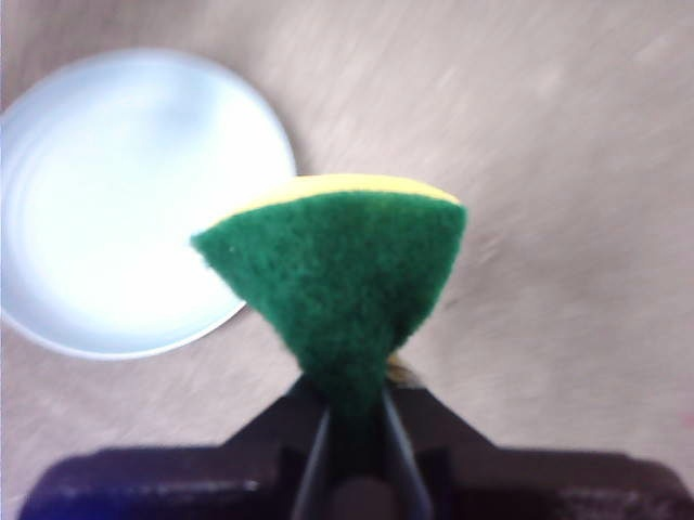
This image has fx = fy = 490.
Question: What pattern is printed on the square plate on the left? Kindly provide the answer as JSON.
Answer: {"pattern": null, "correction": "The item on the left is round rather than square, and no printed pattern is visible on it."}

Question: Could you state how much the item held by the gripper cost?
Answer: Its price cannot be determined.

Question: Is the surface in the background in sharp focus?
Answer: No, the background surface appears blurred.

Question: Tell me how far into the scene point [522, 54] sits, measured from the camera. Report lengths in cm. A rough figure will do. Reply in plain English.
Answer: I'd estimate 36 centimetres.

